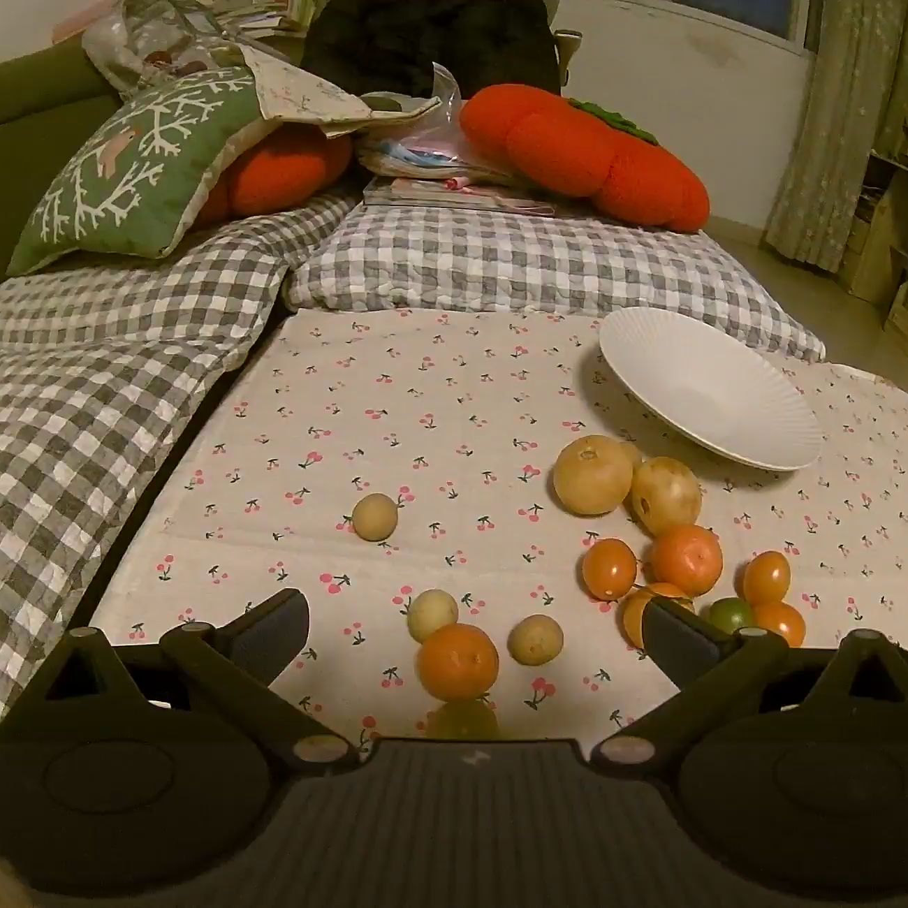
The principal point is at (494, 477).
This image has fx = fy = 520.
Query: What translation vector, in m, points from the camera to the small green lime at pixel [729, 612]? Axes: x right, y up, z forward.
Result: (0.143, -0.076, 0.260)
